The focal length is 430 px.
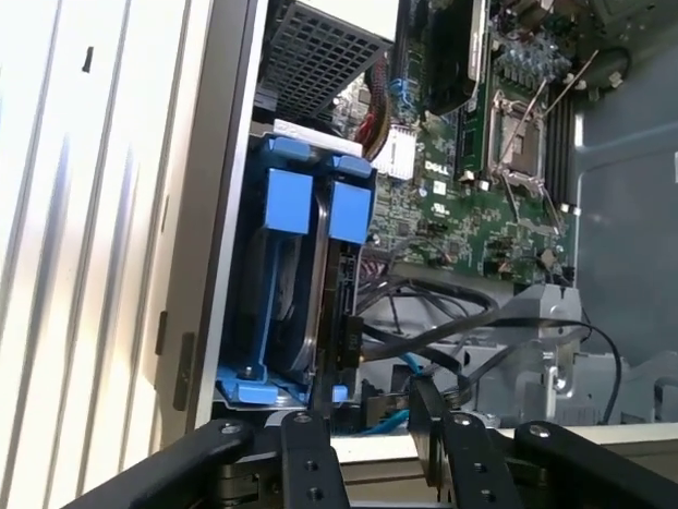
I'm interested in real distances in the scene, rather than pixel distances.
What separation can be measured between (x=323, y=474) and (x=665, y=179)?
45.6cm

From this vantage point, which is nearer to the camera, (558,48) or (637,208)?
(637,208)

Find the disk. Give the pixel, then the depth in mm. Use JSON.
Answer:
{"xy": [307, 288], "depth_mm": 200}

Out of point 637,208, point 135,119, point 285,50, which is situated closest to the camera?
point 285,50

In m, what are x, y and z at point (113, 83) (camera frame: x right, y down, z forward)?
(-0.162, -0.123, 0.309)

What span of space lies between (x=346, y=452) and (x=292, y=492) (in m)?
0.101

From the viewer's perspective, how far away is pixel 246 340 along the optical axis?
0.237 meters

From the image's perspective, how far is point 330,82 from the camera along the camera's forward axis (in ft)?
0.808

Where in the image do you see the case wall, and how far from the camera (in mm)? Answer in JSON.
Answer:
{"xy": [225, 210], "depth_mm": 162}

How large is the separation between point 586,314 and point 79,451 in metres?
0.472

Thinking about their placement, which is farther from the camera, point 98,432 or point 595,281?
point 595,281

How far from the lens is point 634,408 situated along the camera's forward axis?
1.128 ft

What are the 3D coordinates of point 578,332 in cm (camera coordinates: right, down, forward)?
(18.3, 6.0, 32.8)

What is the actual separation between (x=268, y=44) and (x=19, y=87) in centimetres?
18.8

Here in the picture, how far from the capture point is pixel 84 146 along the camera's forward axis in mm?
298

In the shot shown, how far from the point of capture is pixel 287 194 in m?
0.186

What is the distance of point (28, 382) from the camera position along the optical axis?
0.886ft

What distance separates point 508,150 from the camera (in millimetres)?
433

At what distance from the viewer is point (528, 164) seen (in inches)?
17.49
